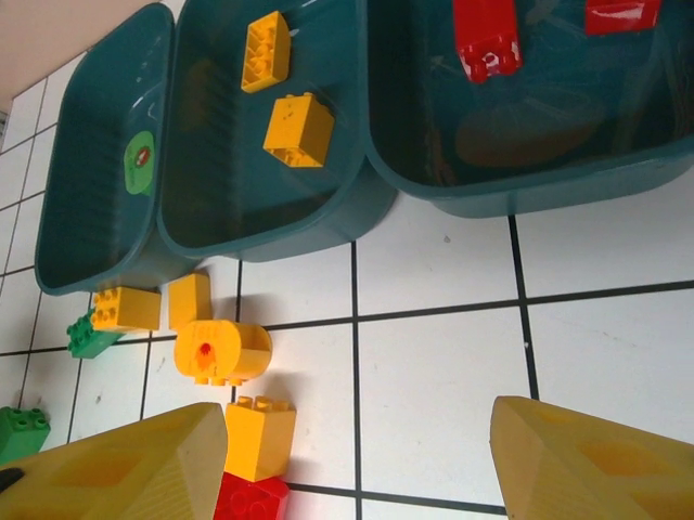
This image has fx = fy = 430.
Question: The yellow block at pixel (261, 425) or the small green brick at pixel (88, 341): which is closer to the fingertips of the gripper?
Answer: yellow block

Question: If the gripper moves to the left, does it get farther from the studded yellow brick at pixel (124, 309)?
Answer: no

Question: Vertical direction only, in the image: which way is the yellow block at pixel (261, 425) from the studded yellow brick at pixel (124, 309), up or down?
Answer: down

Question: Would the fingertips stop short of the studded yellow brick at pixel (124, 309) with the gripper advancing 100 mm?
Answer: yes

